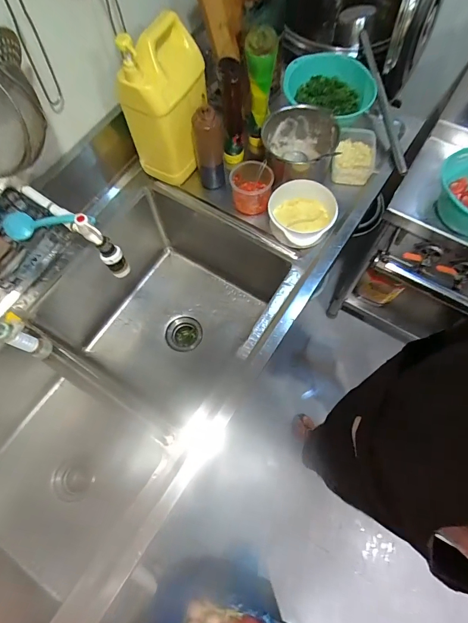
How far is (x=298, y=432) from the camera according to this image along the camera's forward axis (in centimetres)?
137.4

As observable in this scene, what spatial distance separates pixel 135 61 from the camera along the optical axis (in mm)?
661

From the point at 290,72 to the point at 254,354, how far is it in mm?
742

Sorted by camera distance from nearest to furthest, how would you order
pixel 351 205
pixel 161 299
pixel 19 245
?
pixel 19 245 → pixel 351 205 → pixel 161 299

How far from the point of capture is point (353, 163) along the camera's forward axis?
88.2cm

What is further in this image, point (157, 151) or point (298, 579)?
point (298, 579)

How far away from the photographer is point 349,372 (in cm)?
153.0

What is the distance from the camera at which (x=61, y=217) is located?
65.3 cm

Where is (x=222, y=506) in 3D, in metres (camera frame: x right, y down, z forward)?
(-0.046, 0.764, 1.257)

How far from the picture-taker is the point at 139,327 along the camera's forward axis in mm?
1029

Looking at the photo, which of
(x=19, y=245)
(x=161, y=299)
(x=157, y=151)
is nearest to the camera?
(x=19, y=245)

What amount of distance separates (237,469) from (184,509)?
251 mm

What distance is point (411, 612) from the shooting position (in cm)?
111.6

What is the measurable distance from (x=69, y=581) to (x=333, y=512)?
0.94m

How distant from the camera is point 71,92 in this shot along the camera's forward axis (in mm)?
807

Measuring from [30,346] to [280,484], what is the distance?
1102 mm

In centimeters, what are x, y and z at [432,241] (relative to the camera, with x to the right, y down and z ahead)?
(51.7, -17.8, 89.5)

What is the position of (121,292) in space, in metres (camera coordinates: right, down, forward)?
(-0.363, -0.056, 1.093)

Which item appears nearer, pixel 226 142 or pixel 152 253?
pixel 226 142

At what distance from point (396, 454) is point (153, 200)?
802 millimetres

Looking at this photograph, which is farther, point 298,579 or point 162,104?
point 298,579

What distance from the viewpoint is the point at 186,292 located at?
1095 mm

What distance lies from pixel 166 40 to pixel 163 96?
0.11 metres
